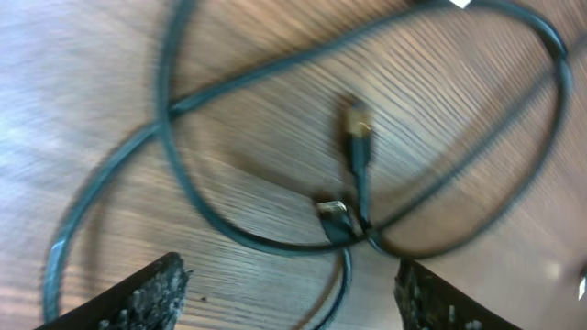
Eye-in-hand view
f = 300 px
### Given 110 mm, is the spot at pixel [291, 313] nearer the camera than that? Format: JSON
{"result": false}

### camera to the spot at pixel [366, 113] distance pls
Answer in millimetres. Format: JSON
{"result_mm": 140}

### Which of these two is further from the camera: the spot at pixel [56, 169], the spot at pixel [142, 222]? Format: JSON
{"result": "spot at pixel [142, 222]"}

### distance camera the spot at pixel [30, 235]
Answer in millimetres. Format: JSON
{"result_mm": 112}

